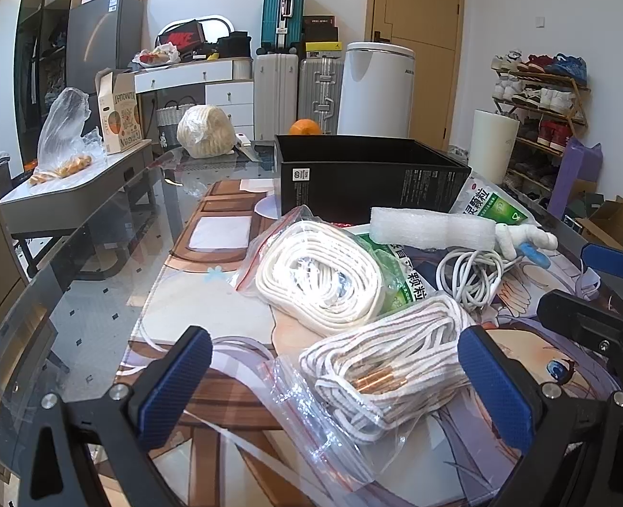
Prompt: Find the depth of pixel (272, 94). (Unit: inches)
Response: It's about 68.9 in away.

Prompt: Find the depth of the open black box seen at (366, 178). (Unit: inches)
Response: It's about 8.6 in away.

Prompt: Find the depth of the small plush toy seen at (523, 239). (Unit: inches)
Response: It's about 7.6 in away.

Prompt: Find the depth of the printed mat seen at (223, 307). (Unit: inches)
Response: It's about 7.4 in away.

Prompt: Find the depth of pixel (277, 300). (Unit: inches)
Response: It's about 7.0 in away.

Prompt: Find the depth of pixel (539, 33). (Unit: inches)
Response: It's about 41.9 in away.

